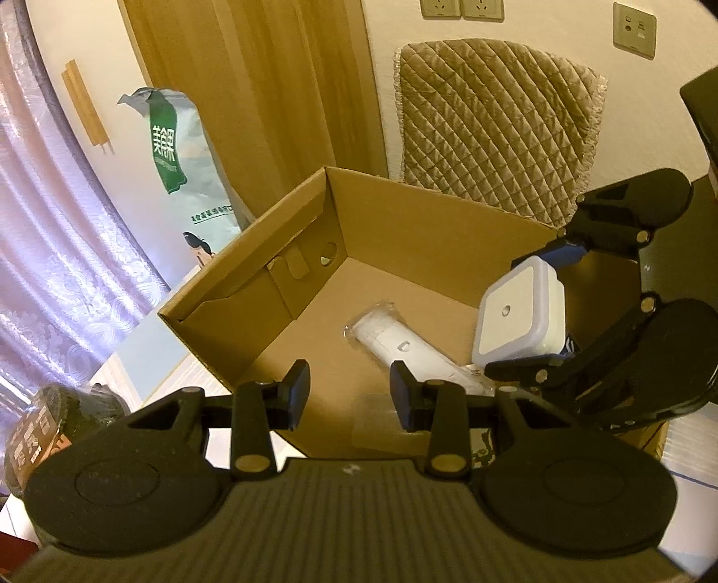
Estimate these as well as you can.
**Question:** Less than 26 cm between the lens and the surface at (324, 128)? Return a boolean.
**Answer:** false

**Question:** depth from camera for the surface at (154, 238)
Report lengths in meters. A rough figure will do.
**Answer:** 0.85 m

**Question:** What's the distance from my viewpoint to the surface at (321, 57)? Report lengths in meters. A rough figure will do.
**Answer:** 0.52 m

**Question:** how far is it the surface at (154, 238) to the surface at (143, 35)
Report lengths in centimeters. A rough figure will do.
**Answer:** 69 cm

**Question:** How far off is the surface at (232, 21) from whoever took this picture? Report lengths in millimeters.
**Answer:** 347 mm

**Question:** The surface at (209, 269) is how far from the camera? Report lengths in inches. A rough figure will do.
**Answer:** 10 in

